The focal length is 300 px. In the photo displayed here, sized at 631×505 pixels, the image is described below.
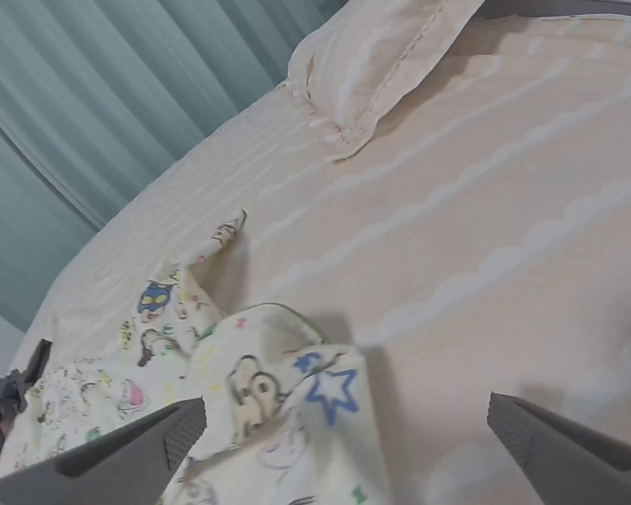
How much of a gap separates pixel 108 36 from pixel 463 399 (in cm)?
169.8

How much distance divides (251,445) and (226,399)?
26mm

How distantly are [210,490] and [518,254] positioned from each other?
0.21 meters

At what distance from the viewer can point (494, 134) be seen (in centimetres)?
20.0

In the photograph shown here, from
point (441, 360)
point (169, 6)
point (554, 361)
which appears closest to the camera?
point (554, 361)

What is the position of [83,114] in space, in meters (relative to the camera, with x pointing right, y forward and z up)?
(-1.155, 1.206, 0.669)

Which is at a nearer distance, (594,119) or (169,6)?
(594,119)

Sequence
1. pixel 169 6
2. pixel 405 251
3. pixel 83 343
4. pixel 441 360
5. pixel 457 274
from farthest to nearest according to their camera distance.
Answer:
1. pixel 169 6
2. pixel 83 343
3. pixel 405 251
4. pixel 457 274
5. pixel 441 360

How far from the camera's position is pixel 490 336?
119mm

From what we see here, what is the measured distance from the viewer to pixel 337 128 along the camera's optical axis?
36.2 cm

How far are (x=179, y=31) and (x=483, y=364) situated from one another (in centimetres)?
155.9

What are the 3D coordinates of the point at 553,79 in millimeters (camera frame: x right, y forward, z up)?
(210, 199, 156)

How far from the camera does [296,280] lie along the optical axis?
0.720ft

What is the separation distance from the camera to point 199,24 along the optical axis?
109.1 cm

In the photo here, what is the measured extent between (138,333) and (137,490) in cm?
26.5

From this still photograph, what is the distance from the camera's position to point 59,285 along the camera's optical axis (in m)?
1.08

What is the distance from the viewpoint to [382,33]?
286 mm

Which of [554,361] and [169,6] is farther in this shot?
[169,6]

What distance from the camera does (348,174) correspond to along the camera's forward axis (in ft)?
0.92

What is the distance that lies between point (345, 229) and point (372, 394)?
0.13 meters

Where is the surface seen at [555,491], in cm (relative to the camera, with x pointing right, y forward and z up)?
(5.6, 4.6, -5.7)

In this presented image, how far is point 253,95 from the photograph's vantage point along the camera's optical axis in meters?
1.33

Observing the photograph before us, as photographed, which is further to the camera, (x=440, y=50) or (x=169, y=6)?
(x=169, y=6)
